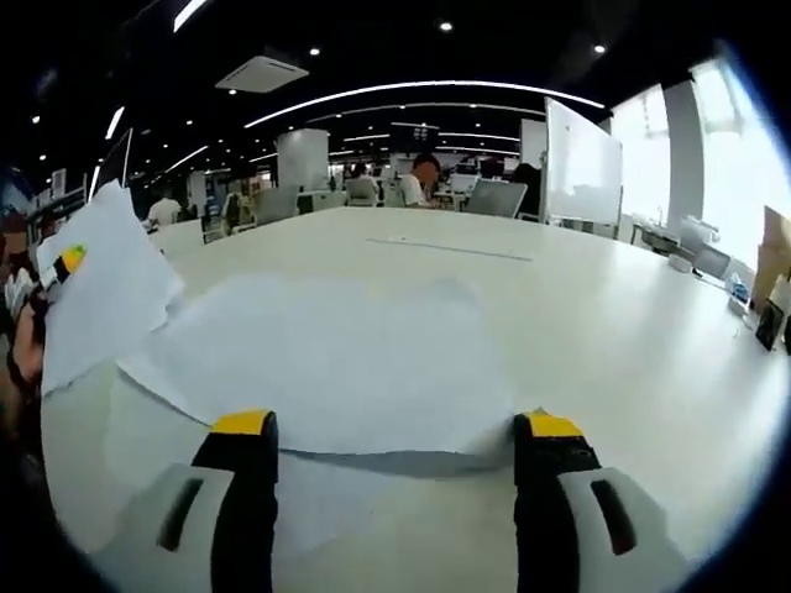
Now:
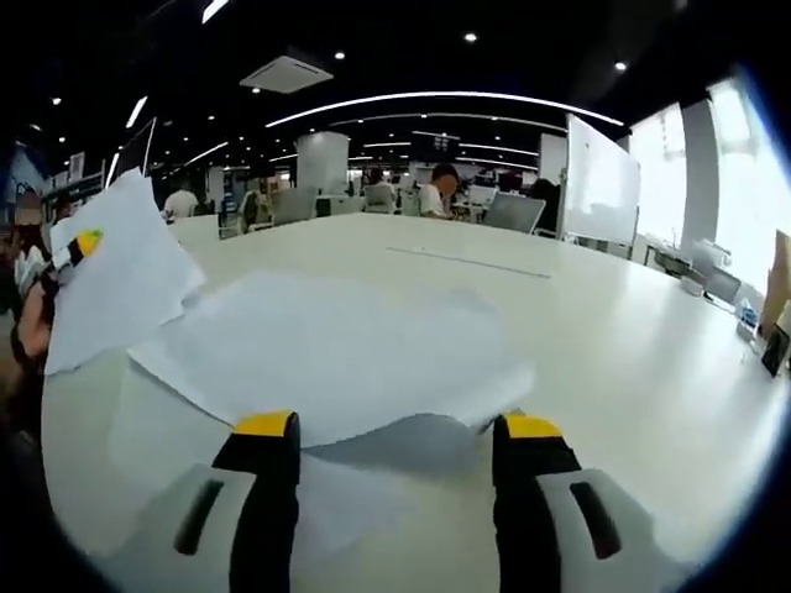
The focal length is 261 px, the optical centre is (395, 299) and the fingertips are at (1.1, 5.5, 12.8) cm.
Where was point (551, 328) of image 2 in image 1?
[536, 310]
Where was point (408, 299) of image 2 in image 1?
[391, 290]
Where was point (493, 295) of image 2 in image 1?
[477, 282]
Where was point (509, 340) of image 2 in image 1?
[494, 325]
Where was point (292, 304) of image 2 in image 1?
[275, 303]
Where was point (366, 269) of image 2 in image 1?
[349, 264]
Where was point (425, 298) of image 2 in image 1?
[408, 288]
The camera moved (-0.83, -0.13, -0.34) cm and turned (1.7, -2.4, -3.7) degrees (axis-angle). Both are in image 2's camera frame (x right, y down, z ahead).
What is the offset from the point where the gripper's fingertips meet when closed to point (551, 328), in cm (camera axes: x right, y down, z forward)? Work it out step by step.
Same point in image 1: (536, 310)
Lens distortion: too large to triangulate
Depth ~ 22.0 cm
Right of the camera ~ 15.1 cm
Down from the camera ~ 2.7 cm
Offset = (right, down, depth) - fingertips = (15.1, 2.7, 22.0) - (1.1, 5.5, 12.8) = (14.0, -2.8, 9.2) cm
Between the fingers? no
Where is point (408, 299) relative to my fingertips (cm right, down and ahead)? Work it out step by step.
Same point in image 1: (391, 290)
Lens distortion: small
Corrected for the turn = (391, 290) rotated by (-1.7, 2.4, 3.7) degrees = (402, 298)
Shift in x = 402 - 408 = -6 px, too small to triangulate
Depth ~ 26.9 cm
Right of the camera = (x - centre x) * depth / focal length = (408 - 395) * 26.9 / 261 = 1.3 cm
Down from the camera = (y - centre y) * depth / focal length = (299 - 299) * 26.9 / 261 = 0.0 cm
Offset = (right, down, depth) - fingertips = (1.3, 0.0, 26.9) - (1.1, 5.5, 12.8) = (0.2, -5.5, 14.1) cm
Between the fingers? no
